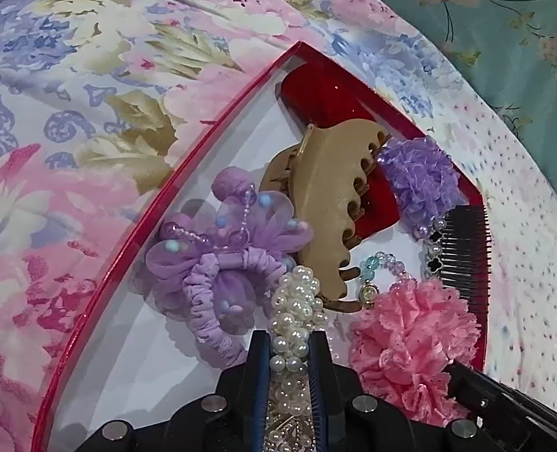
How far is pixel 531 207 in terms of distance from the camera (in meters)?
0.43

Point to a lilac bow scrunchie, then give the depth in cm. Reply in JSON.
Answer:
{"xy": [219, 259], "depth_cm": 12.4}

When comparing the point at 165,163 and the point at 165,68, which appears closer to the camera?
the point at 165,163

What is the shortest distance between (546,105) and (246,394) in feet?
1.90

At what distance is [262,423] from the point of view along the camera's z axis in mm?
72

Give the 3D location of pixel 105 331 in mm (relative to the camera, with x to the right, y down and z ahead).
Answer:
(-68, 40, 110)

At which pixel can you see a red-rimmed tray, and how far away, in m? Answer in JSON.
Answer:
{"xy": [129, 386], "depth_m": 0.106}

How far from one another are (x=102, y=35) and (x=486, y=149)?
467mm

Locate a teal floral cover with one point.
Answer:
(541, 16)

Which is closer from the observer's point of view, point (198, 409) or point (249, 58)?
point (198, 409)

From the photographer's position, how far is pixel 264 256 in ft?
0.43

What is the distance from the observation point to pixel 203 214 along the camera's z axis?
0.15m

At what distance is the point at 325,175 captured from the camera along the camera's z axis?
0.509 feet

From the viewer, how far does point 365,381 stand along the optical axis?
0.441ft

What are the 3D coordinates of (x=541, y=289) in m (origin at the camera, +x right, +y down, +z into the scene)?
(0.369, 0.080, 0.341)

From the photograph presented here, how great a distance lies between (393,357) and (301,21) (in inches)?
12.28

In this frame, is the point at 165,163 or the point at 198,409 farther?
the point at 165,163

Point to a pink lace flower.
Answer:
[409,339]

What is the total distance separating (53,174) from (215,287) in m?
0.09

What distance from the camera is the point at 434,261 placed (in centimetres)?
21.3

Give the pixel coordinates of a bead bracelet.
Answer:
(370, 268)

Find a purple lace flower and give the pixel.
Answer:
(420, 180)

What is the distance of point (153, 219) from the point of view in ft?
0.39
